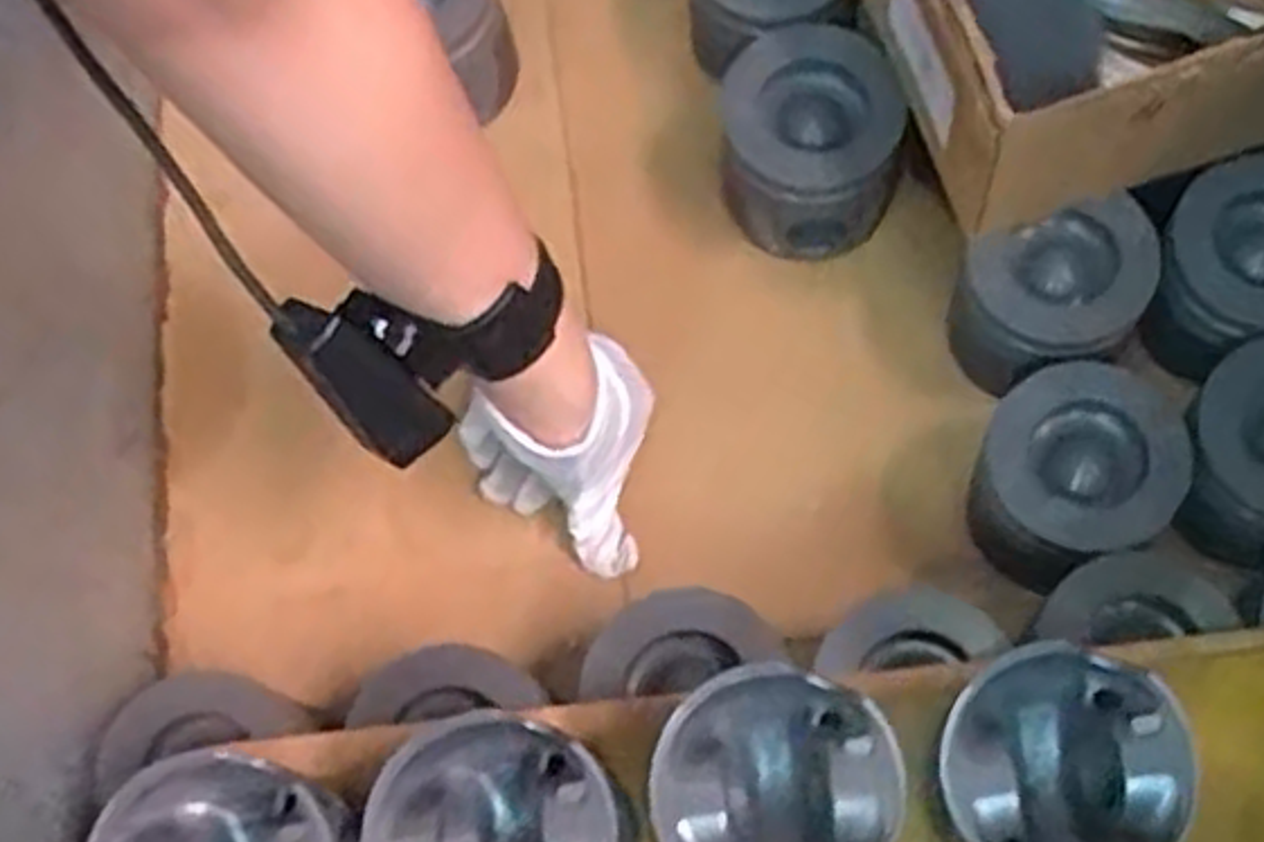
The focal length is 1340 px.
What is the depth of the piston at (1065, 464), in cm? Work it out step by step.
Edge pixels: (1046, 367), (1046, 593)
True size ≈ 10.6 cm
Size in pixels = 593 − 367 = 226 px
Distance = focal length × true size / size in pixels = 1340 × 10.6 / 226 = 62.8 cm
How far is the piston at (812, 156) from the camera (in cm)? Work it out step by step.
Edge pixels: (812, 24), (812, 261)
True size ≈ 11.9 cm
Size in pixels = 261 − 24 = 237 px
Distance = focal length × true size / size in pixels = 1340 × 11.9 / 237 = 67.3 cm
